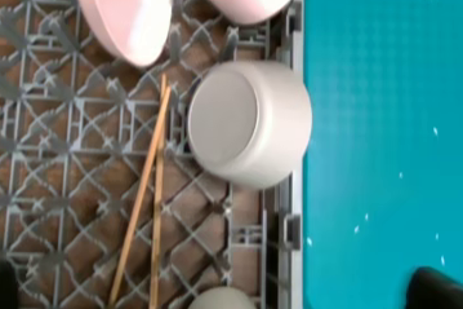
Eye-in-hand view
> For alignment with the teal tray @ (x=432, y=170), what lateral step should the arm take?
246 millimetres to the right
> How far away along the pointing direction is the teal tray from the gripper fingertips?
around 335 millimetres
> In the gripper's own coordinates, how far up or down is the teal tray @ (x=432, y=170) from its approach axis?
171 millimetres down
